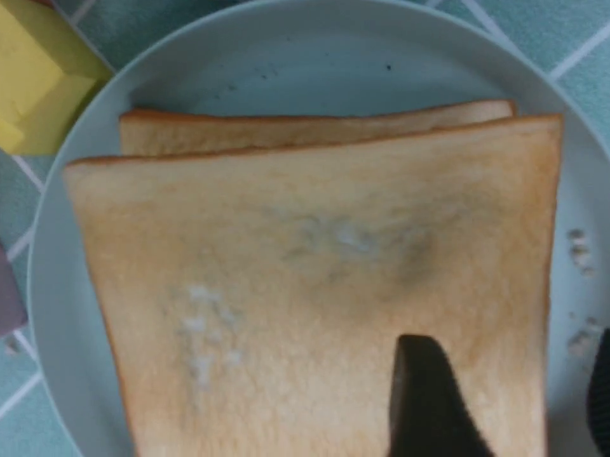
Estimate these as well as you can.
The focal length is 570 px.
<question>Okay, the point at (446, 280) versus the point at (401, 87): which one's closer to the camera?</question>
<answer>point at (446, 280)</answer>
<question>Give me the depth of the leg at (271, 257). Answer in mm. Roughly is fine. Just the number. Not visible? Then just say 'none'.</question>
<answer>none</answer>
<question>Where in the image can you see the pale green plate? Not visible? Then just say 'none'.</question>
<answer>(327, 63)</answer>
<question>How much distance lies between the point at (297, 319) and the point at (245, 59), point to point? Answer in mm. Roughly is fine. Just the number.</question>
<answer>84</answer>
